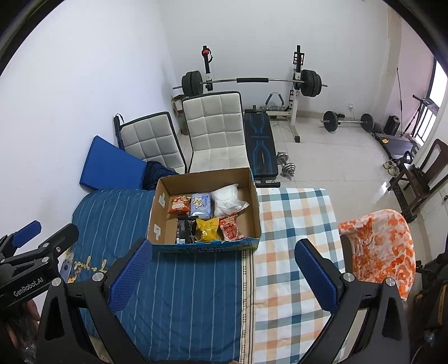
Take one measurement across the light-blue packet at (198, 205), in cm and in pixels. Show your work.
True span ~ 7.6 cm
Edge pixels: (190, 206), (211, 205)
Apparent span = sqrt((211 - 190)**2 + (206 - 205)**2) = 21 px
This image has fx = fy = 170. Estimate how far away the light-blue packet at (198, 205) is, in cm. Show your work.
Depth = focal length * true span / apparent span = 170 * 7.6 / 21 = 61.5 cm
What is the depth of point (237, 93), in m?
0.981
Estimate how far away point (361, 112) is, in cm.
182.7
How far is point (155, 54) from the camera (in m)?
1.269
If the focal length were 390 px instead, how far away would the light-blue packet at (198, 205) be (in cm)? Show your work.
Depth = focal length * true span / apparent span = 390 * 7.6 / 21 = 141.1 cm
